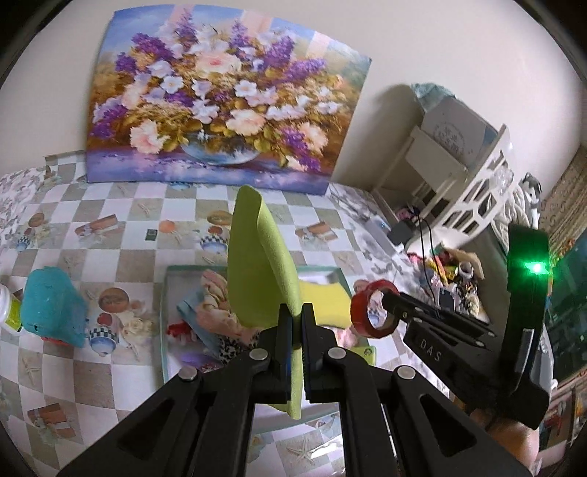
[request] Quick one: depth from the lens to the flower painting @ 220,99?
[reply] 13.6 inches
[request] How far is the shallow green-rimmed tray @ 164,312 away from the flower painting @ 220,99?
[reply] 15.3 inches
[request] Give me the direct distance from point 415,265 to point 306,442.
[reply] 20.1 inches
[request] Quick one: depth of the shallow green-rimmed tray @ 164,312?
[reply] 10.5 inches
